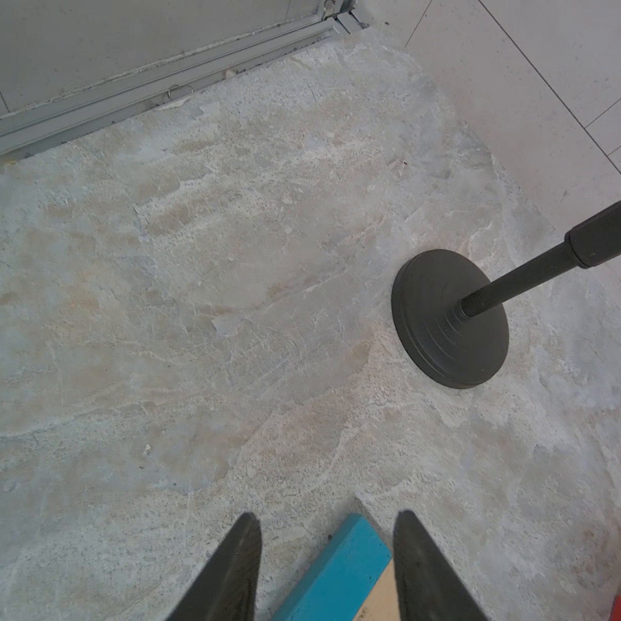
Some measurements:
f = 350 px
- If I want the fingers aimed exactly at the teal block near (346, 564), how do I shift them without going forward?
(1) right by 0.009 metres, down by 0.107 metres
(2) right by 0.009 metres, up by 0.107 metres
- 1
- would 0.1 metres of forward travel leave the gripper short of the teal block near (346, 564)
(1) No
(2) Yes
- 1
